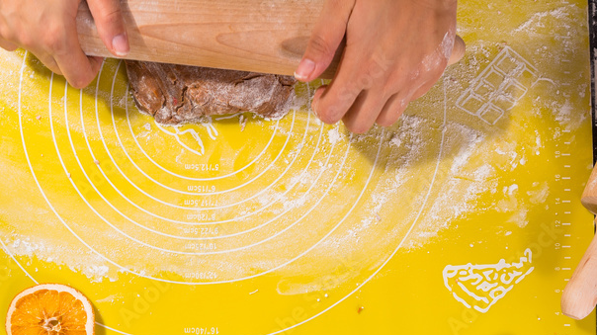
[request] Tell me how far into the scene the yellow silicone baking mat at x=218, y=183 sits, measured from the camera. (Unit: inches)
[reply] about 23 inches
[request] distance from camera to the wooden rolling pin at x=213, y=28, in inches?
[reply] about 19 inches
